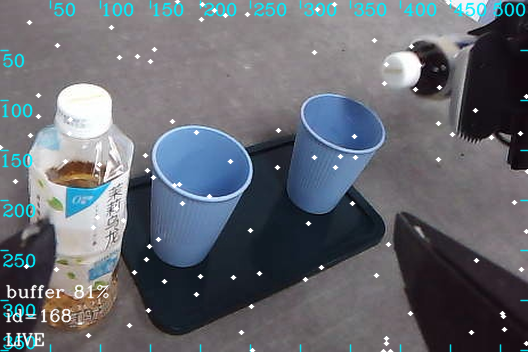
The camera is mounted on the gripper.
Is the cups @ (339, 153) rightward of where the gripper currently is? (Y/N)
Y
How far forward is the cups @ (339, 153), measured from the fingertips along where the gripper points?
12.8 inches
